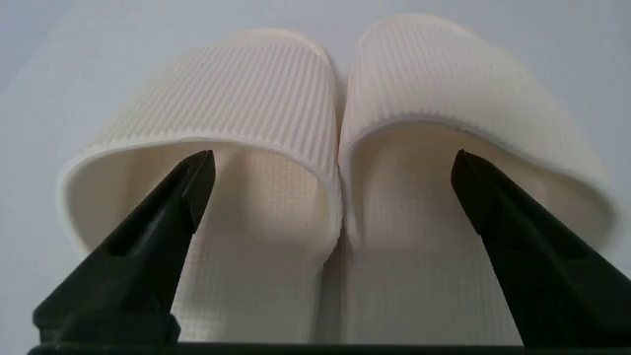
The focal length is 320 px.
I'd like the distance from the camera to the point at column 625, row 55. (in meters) 0.196 m
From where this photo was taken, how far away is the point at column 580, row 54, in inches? 7.7 in
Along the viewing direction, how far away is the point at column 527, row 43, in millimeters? 200 mm
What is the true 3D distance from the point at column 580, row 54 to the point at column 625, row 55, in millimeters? 27 mm
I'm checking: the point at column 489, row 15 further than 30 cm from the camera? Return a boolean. false
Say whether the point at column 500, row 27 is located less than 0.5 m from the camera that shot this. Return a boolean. true
